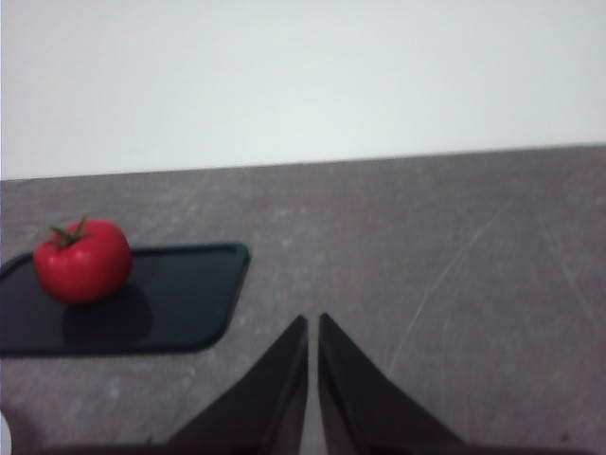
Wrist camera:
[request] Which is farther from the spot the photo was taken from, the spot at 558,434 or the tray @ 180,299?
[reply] the tray @ 180,299
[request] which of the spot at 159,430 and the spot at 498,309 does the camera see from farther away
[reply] the spot at 498,309
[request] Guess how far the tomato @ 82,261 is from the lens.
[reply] approx. 363 millimeters
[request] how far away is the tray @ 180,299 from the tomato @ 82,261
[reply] approx. 87 millimeters
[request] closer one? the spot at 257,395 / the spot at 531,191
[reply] the spot at 257,395
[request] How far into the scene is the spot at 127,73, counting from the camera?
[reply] approx. 665 millimeters
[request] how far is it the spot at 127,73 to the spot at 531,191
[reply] approx. 609 millimeters
